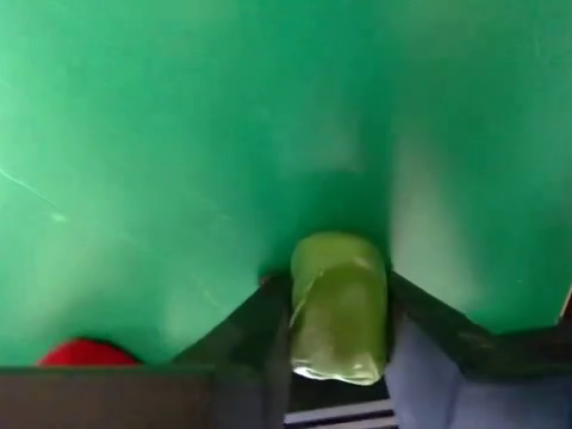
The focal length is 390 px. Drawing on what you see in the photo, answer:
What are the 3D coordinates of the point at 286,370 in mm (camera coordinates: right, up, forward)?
(0, -34, 83)

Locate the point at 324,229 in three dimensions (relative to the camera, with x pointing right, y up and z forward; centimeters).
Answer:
(1.1, -0.4, 10.6)

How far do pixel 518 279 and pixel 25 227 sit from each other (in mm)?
148

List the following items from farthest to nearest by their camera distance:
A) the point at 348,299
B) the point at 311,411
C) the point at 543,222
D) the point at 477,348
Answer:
1. the point at 311,411
2. the point at 543,222
3. the point at 348,299
4. the point at 477,348

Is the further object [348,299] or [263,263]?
[263,263]

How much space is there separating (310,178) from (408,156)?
25 millimetres

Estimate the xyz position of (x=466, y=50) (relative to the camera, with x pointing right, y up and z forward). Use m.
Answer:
(0.037, 0.034, 0.079)

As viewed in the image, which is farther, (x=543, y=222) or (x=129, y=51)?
(x=543, y=222)

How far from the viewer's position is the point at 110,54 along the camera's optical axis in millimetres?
76

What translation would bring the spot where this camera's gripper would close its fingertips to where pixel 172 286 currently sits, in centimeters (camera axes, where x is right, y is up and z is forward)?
(-4.8, -0.2, 0.9)

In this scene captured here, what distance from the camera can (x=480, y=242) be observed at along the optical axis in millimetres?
113

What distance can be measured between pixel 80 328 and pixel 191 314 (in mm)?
37

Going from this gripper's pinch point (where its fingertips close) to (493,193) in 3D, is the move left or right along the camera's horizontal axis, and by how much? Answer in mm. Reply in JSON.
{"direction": "right", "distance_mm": 42}

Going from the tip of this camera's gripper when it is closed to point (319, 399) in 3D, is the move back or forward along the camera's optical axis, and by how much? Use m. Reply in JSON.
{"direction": "forward", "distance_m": 0.026}

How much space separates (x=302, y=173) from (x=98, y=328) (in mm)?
89

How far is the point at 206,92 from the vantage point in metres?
0.081

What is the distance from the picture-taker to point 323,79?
81mm

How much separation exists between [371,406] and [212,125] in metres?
0.110

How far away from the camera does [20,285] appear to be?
0.378 feet

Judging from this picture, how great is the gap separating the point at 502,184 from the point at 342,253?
0.048 m

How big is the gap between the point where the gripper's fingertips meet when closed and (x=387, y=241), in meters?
0.020

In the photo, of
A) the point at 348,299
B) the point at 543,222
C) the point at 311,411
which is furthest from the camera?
the point at 311,411

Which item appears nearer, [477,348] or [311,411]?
[477,348]

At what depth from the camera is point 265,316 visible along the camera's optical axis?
76 millimetres

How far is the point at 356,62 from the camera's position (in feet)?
0.259

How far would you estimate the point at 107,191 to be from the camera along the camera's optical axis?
0.096m

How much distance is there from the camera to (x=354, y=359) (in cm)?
8.7
